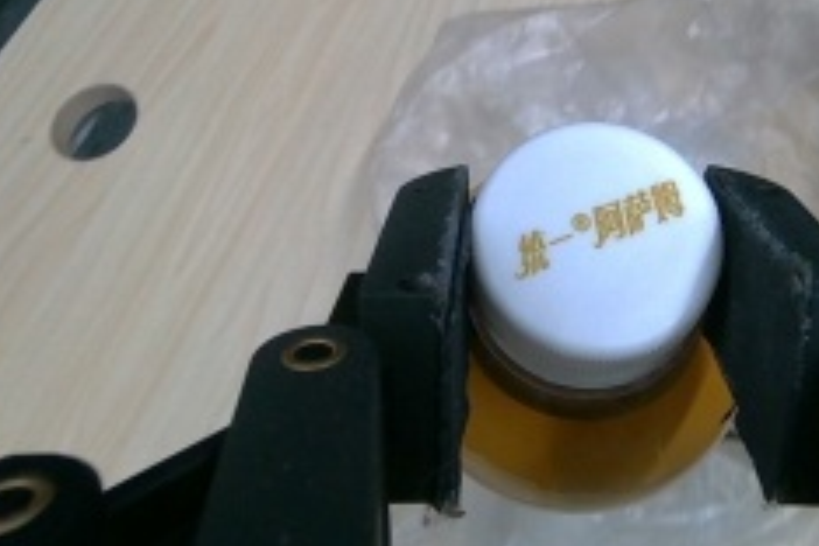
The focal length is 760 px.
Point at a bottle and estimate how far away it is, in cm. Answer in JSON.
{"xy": [600, 400], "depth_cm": 9.4}
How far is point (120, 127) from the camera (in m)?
0.43
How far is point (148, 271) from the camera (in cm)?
38.4
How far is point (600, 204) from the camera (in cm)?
9.2
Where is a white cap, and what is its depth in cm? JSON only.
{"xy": [596, 225], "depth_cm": 9.1}
